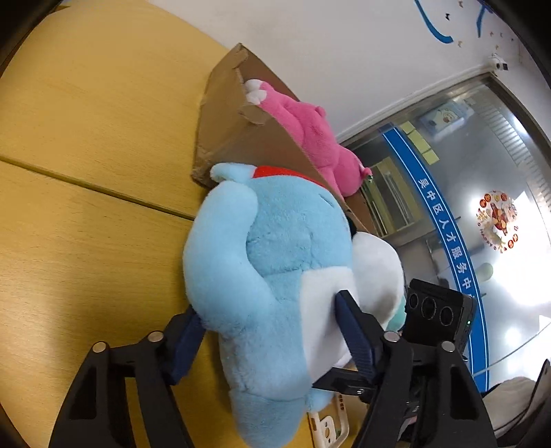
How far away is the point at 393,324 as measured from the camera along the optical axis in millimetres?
327

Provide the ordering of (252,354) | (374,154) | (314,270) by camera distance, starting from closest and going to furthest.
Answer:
(252,354)
(314,270)
(374,154)

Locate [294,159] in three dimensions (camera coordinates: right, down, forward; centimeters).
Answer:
(2.1, -7.1, 18.5)

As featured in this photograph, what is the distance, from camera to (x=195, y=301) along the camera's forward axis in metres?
0.091

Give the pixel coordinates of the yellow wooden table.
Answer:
(86, 172)

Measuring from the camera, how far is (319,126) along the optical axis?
1.191 ft

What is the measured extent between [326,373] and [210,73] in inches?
18.85

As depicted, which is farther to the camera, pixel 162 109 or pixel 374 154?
pixel 374 154

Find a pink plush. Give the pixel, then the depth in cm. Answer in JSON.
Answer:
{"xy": [310, 131], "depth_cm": 36.2}

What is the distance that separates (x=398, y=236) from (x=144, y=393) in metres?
1.125

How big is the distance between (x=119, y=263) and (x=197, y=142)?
0.160 m

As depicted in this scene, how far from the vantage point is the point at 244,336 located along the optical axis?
0.313 ft

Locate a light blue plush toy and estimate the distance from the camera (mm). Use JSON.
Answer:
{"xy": [276, 262], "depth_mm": 119}

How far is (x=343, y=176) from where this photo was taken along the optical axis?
46.2 cm

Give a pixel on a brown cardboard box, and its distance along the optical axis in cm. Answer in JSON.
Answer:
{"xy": [241, 138], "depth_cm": 15.4}

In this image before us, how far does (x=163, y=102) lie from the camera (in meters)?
0.183

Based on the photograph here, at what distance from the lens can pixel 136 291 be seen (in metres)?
0.105

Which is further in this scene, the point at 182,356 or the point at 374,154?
the point at 374,154

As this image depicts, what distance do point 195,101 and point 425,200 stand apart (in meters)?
1.080

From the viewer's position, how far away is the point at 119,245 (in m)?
0.106

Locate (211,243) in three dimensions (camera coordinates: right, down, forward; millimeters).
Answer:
(-27, 3, 94)
